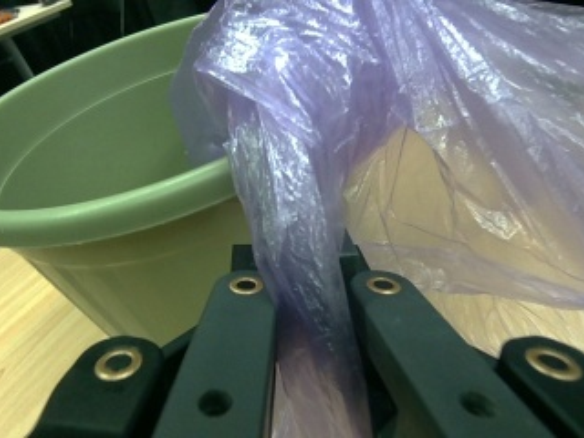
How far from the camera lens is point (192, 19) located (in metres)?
0.272

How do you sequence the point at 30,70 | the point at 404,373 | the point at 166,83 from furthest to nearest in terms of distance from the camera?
1. the point at 30,70
2. the point at 166,83
3. the point at 404,373

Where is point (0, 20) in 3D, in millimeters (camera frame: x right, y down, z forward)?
(-1042, -711, 1325)

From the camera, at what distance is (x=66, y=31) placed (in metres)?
1.803

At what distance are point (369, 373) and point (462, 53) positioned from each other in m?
0.122

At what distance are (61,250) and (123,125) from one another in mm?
172

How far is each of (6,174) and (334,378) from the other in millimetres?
212

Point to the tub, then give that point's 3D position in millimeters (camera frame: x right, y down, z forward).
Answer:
(83,165), at (-140, -36, 254)

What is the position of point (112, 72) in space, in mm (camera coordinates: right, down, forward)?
(-125, -102, 264)

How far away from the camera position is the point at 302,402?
84mm

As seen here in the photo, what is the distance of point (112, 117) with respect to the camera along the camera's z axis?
10.60 inches

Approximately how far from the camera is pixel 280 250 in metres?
0.085

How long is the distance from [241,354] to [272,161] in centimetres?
4.5

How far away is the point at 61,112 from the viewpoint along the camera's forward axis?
244 mm

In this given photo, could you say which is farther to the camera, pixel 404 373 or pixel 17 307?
pixel 17 307

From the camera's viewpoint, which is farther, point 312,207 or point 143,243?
point 143,243

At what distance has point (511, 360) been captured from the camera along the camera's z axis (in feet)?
0.203

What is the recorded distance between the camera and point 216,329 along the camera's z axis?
65 mm
